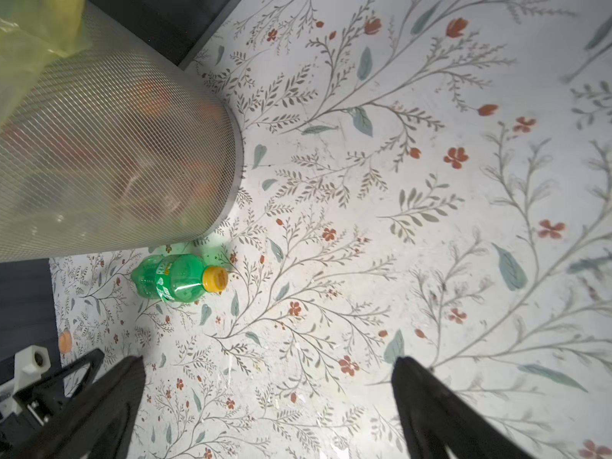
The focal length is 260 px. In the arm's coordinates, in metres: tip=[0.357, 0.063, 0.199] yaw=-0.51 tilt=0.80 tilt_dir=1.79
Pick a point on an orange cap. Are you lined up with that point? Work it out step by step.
Orange cap: pixel (214, 274)
Where the gripper would land if lowered straight down: (375, 295)
Offset right in the picture ≈ -0.173 m
Offset up in the picture ≈ 0.014 m
Picture right, in the arm's axes = (cos(yaw), sin(yaw)) = (cos(-0.51), sin(-0.51)) = (0.873, -0.488)
Picture up, in the arm's axes = (-sin(yaw), cos(yaw)) = (0.488, 0.873)
Move = offset right * picture right + offset up * picture up = -0.173 * (0.873, -0.488) + 0.014 * (0.488, 0.873) = (-0.144, 0.097) m
Target = tip + move = (0.357, 0.063) + (-0.144, 0.097) = (0.213, 0.160) m
Length of the move = sqrt((-0.144)^2 + 0.097^2) = 0.174 m
Lined up (within 0.02 m)? 0.174 >= 0.02, so no
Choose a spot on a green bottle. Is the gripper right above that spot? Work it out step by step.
Green bottle: pixel (173, 278)
Where the gripper would land if lowered straight down: (375, 295)
Offset right in the picture ≈ -0.227 m
Offset up in the picture ≈ 0.009 m
Picture right, in the arm's axes = (cos(yaw), sin(yaw)) = (cos(-0.51), sin(-0.51)) = (0.873, -0.488)
Picture up, in the arm's axes = (-sin(yaw), cos(yaw)) = (0.488, 0.873)
Move = offset right * picture right + offset up * picture up = -0.227 * (0.873, -0.488) + 0.009 * (0.488, 0.873) = (-0.194, 0.119) m
Target = tip + move = (0.357, 0.063) + (-0.194, 0.119) = (0.163, 0.182) m
Length of the move = sqrt((-0.194)^2 + 0.119^2) = 0.228 m
Lined up (within 0.02 m)? 0.228 >= 0.02, so no
